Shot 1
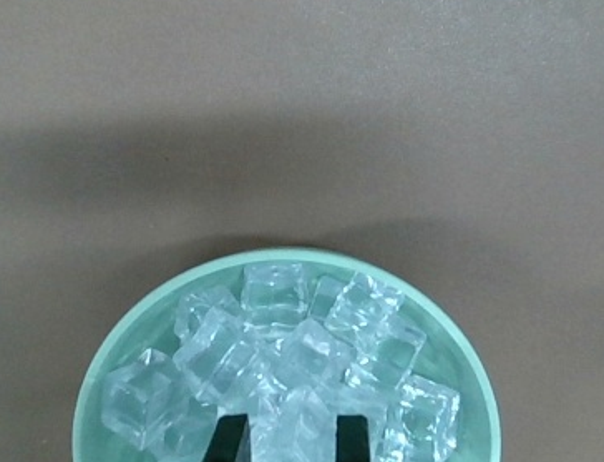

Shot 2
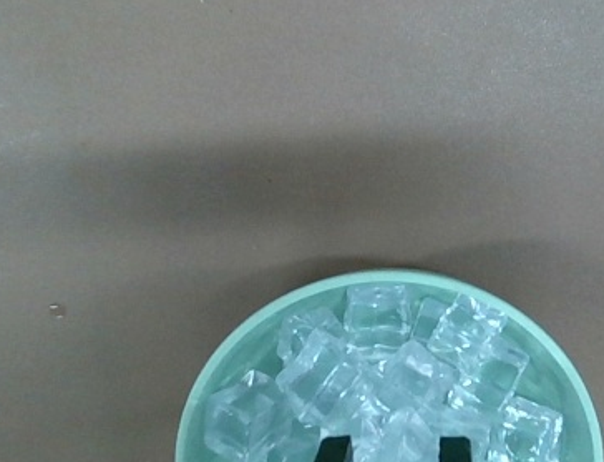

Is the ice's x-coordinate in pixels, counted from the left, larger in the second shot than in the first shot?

yes

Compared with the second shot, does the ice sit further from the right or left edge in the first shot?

right

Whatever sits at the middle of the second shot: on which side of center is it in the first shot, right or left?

left

